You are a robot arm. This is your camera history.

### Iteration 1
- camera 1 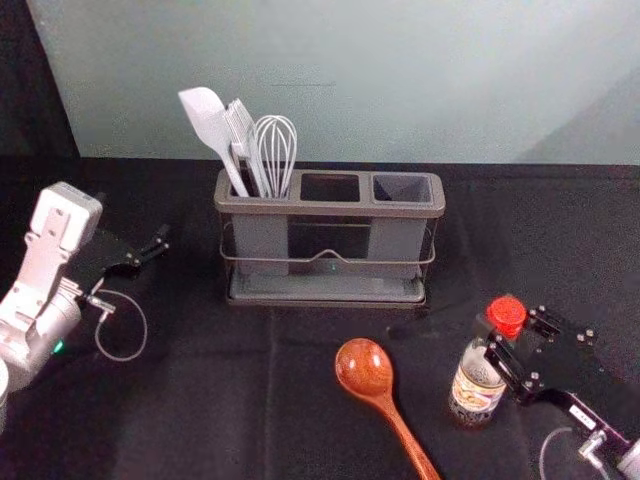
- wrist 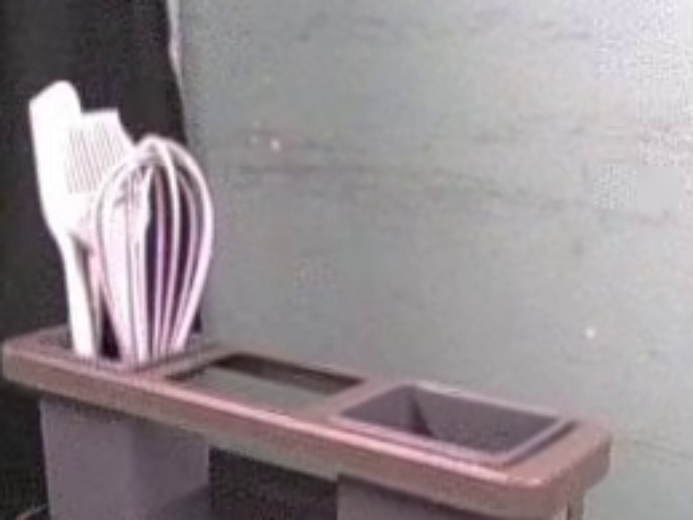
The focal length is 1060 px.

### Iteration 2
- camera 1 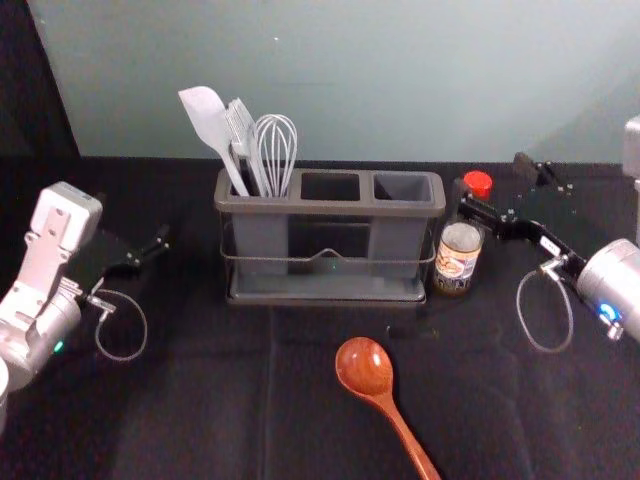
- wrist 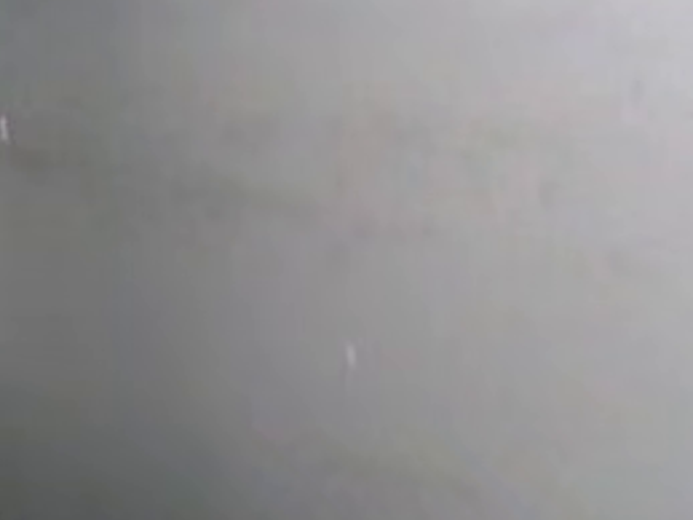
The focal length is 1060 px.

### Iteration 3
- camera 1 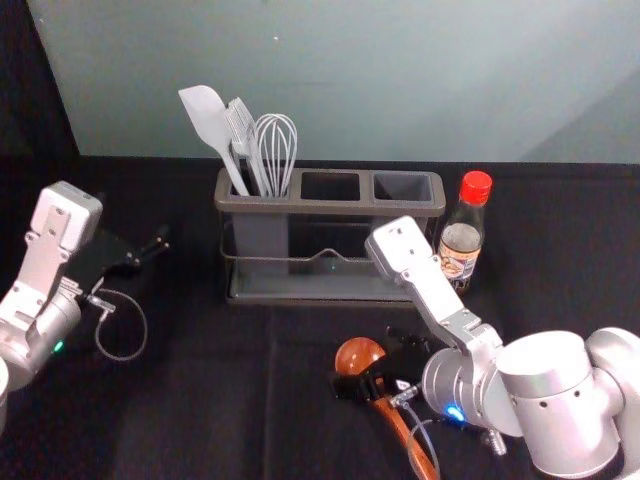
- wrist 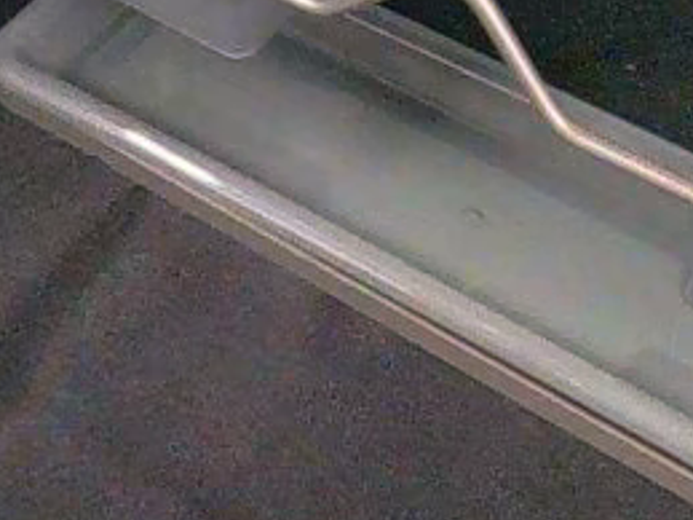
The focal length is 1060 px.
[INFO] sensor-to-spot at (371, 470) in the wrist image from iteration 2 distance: 32.1 in
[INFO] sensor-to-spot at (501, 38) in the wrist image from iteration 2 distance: 26.9 in
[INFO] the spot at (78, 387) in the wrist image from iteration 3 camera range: 9.1 in
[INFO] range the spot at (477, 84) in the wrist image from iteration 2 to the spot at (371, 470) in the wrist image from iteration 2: 12.0 in
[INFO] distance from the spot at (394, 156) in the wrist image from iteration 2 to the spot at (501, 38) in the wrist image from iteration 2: 4.1 in
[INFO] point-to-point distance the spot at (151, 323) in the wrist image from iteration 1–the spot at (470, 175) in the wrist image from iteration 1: 21.6 in
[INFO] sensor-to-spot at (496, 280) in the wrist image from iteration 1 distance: 36.6 in
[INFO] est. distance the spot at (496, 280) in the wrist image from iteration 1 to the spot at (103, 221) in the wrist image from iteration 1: 22.6 in
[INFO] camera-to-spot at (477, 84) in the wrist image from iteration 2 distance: 27.5 in
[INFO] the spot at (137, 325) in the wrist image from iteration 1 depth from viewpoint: 16.1 in
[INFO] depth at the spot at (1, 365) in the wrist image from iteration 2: 37.3 in
